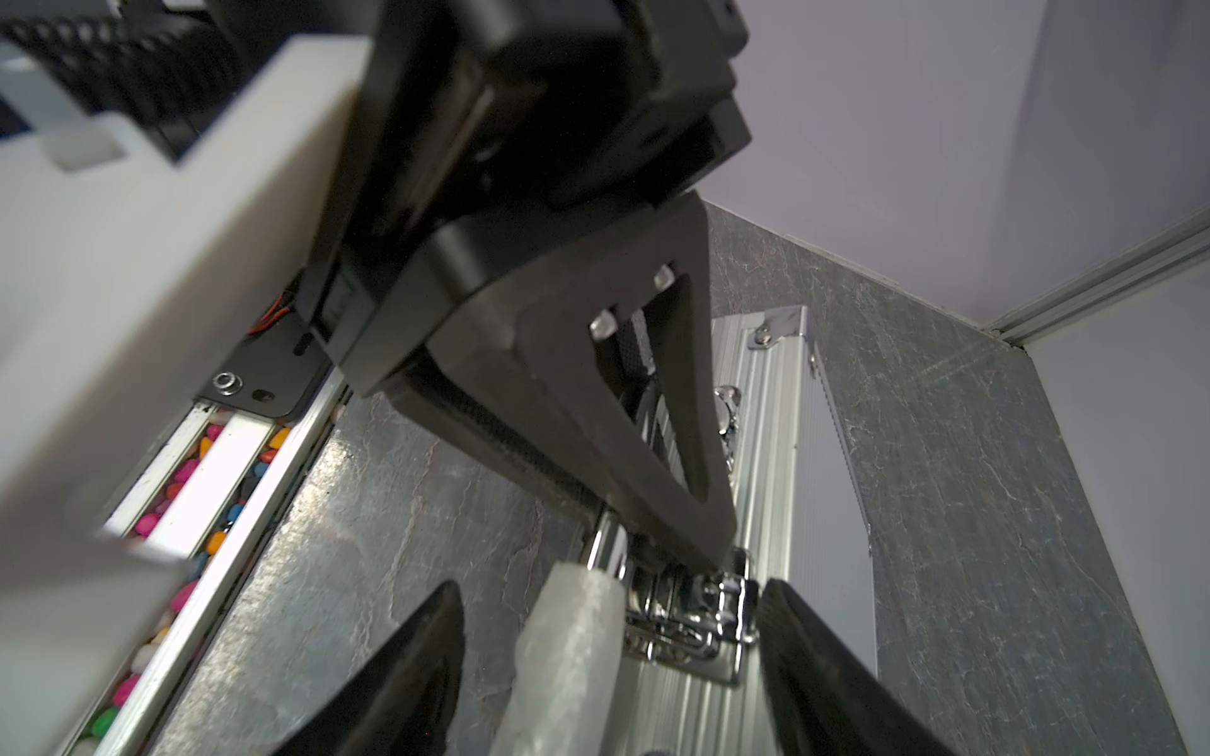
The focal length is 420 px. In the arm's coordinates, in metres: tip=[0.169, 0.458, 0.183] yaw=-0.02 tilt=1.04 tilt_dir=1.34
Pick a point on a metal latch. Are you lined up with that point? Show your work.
Metal latch: at (694, 608)
Spot straight below the gripper: (609, 609)
Gap right in the image ≈ 0.022 m
Gap up in the image ≈ 0.000 m
Image right, in the arm's axes = (cos(yaw), sin(yaw)) = (cos(-0.02), sin(-0.02)) = (1.000, -0.020)
Image up, in the arm's axes = (-sin(yaw), cos(yaw)) = (0.020, 1.000)
Move = gap right · image right + gap up · image up = 0.022 · (1.000, -0.020) + 0.000 · (0.020, 1.000) = (0.022, 0.000) m
Target = tip + move = (0.169, 0.458) + (0.022, 0.000) = (0.191, 0.458) m
Distance to move = √(0.022² + 0.000²) = 0.022 m
Lined up (within 0.02 m)? 0.022 ≥ 0.02, so no
